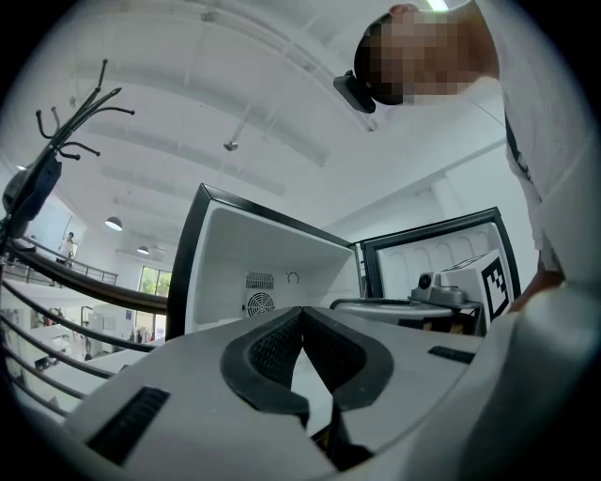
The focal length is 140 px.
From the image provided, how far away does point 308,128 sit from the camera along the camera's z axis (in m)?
2.327

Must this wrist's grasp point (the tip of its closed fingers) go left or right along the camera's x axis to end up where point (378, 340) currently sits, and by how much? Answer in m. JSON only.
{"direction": "right", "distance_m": 0.030}

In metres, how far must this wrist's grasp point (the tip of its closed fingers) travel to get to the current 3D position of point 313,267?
0.393

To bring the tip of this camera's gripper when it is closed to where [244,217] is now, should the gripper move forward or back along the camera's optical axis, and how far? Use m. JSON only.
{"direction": "forward", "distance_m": 0.119}

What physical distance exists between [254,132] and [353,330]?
3.255 m

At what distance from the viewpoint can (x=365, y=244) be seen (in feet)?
1.351

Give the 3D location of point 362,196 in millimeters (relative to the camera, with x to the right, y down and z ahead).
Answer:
(1135, -805, 2454)

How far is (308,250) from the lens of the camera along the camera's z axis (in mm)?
373

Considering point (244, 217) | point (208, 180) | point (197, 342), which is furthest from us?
point (208, 180)

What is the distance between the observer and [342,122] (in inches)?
85.71

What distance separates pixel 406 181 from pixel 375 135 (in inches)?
49.60

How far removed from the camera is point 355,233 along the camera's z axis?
314.3cm

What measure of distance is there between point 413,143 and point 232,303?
293.2 cm

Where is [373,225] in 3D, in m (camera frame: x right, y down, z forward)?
(1.565, -0.311, 2.908)

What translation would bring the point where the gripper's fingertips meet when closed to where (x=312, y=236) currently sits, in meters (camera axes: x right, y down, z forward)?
(0.016, -0.062, 0.214)

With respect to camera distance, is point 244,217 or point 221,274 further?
point 221,274

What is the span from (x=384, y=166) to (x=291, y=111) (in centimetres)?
190.8

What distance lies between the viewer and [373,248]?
397mm

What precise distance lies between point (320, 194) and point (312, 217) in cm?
58.2

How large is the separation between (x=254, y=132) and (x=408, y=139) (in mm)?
2796

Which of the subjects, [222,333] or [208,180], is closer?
[222,333]

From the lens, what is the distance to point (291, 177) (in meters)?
3.442

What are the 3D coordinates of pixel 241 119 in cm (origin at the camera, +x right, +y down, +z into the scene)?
(-108.9, -219.1, 200.6)

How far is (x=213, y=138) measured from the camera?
226.0cm

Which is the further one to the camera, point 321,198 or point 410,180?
point 321,198

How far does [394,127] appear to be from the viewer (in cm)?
189.4

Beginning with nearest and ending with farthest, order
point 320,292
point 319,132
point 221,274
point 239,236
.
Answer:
point 239,236 < point 221,274 < point 320,292 < point 319,132
